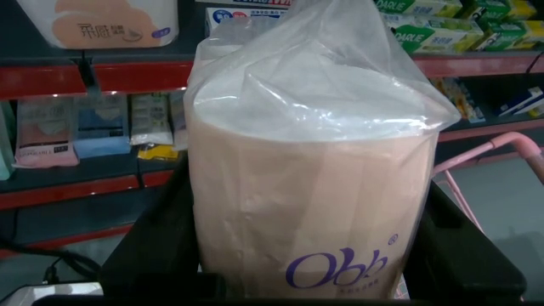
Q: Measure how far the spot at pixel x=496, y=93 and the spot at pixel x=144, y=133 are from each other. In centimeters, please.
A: 134.0
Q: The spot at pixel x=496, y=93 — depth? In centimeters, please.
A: 113.6
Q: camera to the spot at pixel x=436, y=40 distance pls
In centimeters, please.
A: 48.3
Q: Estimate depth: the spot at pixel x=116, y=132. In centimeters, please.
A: 69.1
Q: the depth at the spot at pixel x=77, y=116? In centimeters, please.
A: 67.8
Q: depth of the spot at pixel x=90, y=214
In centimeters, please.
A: 100.7
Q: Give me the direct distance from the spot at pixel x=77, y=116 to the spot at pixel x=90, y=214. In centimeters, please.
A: 48.7
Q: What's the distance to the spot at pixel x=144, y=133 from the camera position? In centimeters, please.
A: 70.7
